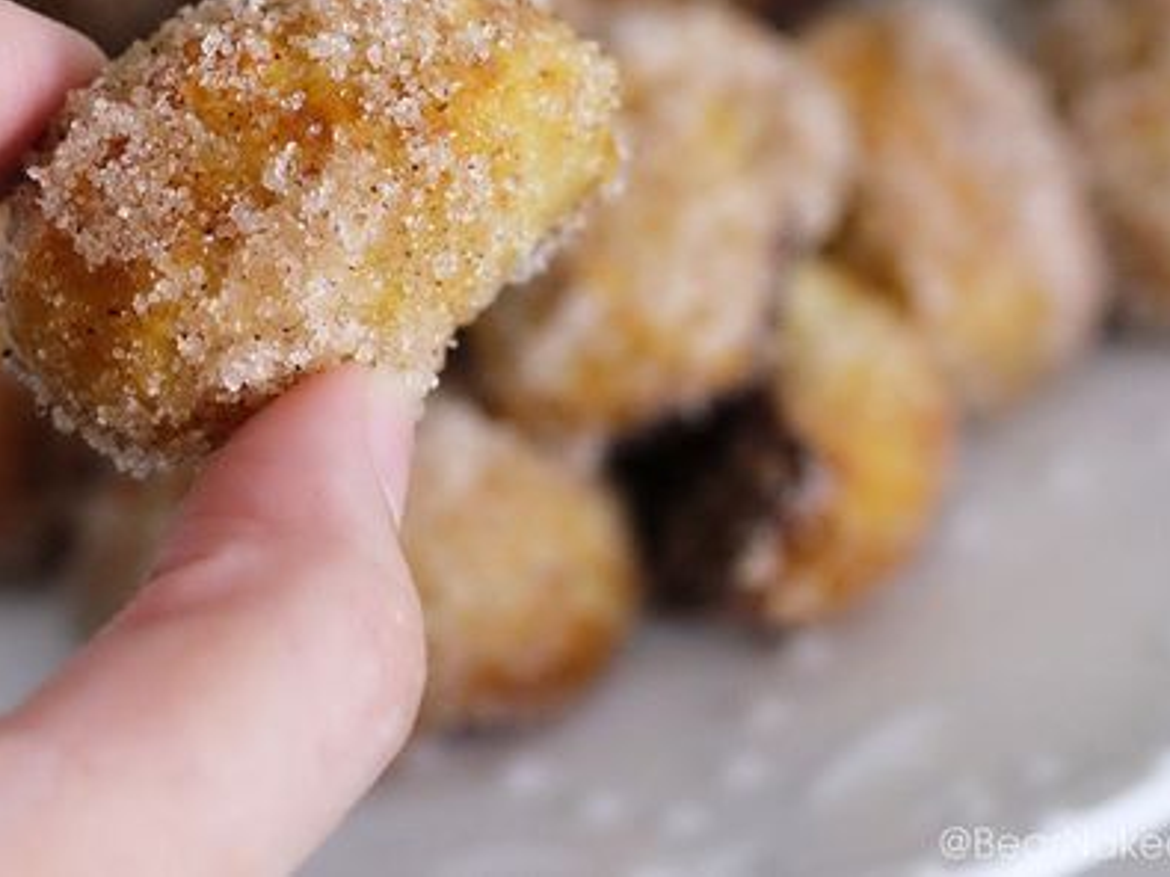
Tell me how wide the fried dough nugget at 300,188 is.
about 0.027 m
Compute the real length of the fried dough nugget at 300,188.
about 0.040 m
